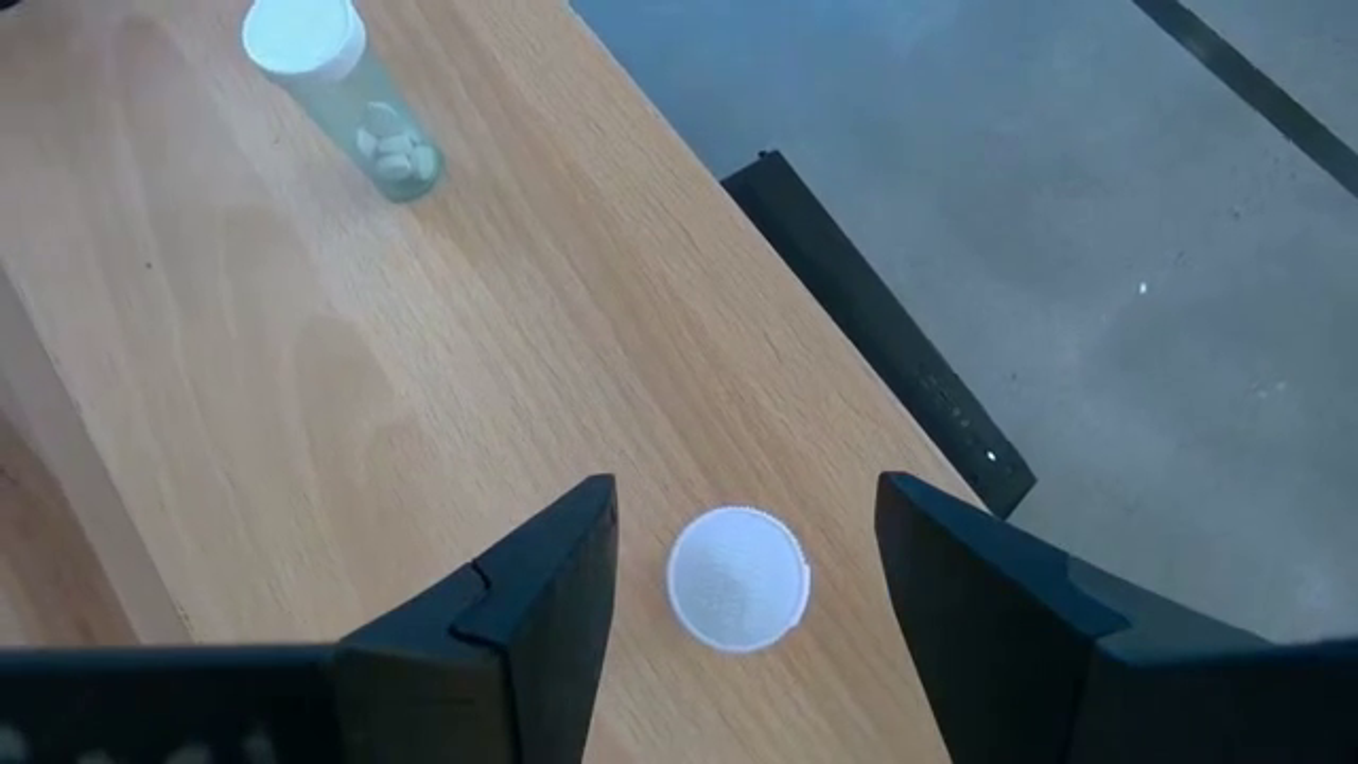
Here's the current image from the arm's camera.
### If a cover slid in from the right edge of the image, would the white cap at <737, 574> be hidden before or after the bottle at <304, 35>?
before

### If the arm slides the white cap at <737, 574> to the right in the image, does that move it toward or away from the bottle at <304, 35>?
away from

